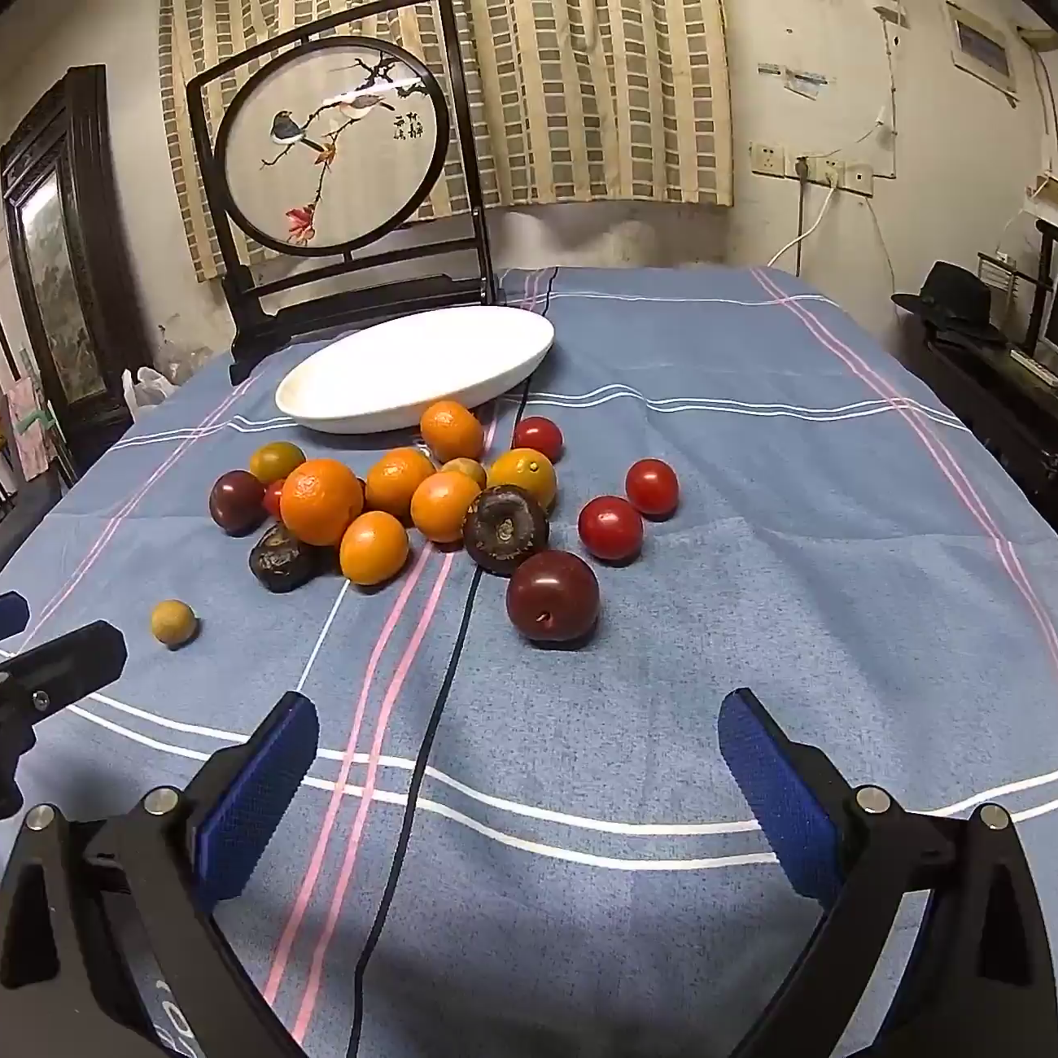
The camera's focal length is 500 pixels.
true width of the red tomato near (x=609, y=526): 1.2 inches
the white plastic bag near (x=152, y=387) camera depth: 41.3 inches
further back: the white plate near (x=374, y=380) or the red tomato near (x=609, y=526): the white plate
